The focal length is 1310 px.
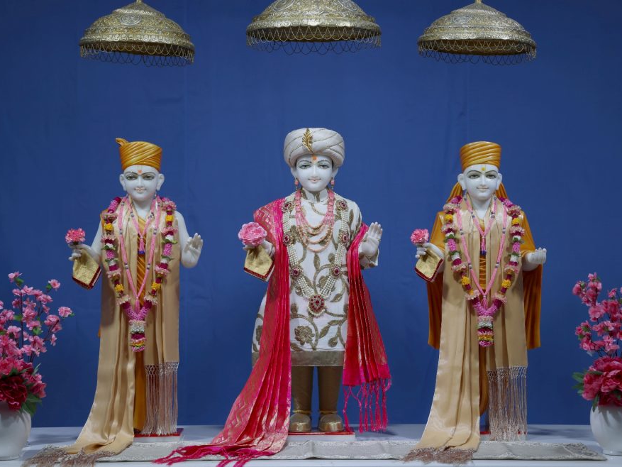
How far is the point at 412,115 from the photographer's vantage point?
8.04 m

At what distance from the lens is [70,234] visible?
672cm

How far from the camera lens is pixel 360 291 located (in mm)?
6988

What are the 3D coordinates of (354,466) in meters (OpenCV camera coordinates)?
(0.21, 1.14, 6.39)

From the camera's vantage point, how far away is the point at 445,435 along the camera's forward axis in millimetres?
6737

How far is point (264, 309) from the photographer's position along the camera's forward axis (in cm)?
702

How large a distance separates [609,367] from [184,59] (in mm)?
3092

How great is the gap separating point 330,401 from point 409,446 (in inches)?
21.7

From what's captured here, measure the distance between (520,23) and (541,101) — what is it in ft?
1.61

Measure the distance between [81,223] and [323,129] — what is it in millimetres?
1796

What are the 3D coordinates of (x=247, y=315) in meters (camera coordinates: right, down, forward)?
(-0.39, 0.50, 8.05)

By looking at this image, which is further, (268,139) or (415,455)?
(268,139)

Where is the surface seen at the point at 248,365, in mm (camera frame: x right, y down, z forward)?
(-385, 816, 8056)

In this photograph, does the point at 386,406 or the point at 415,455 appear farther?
the point at 386,406

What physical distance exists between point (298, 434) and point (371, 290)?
1.37 meters

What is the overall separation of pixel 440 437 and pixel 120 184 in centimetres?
254

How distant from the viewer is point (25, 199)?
7.90m

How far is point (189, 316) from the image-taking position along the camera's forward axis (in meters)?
8.00

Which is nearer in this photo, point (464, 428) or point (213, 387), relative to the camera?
point (464, 428)

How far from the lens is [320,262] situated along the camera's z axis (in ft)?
22.8

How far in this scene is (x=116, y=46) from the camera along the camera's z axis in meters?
7.08
